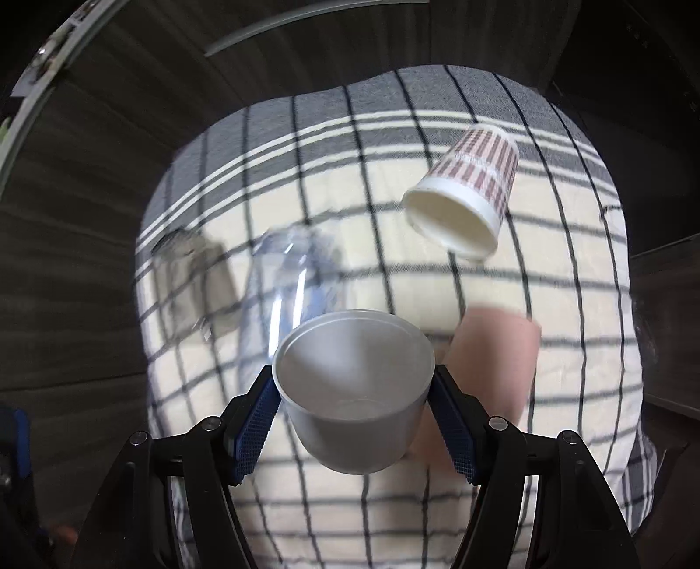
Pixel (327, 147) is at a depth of 9.2 in.
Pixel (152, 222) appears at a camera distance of 10.9 in.
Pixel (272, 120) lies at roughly 9.8 in from the camera.
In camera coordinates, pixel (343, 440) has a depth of 3.4 in.
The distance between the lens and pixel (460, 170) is 5.8 in.
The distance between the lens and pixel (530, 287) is 7.5 in.
